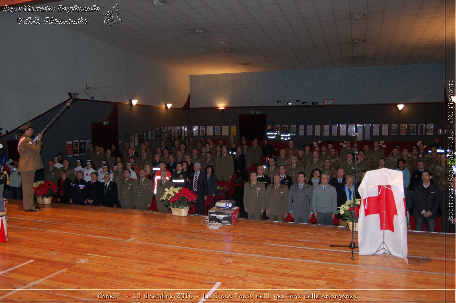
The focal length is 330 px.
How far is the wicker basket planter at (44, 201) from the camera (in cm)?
814.1
